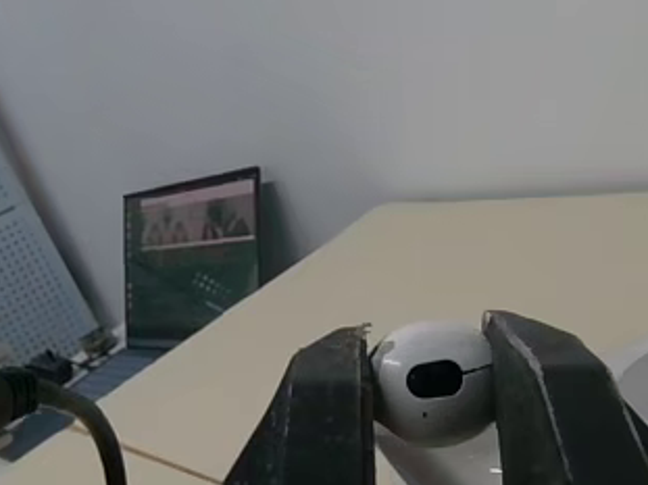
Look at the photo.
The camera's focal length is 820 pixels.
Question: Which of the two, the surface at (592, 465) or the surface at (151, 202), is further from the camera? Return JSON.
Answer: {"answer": "surface at (151, 202)"}

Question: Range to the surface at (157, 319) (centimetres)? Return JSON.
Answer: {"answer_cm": 114.3}

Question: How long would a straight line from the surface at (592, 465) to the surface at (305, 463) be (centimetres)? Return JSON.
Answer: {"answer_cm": 2.4}

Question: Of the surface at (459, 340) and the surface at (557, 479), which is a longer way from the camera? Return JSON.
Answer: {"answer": "surface at (459, 340)"}

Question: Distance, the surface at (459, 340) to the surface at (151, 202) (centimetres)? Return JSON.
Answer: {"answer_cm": 110.1}

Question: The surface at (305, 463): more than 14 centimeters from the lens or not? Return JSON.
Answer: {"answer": false}

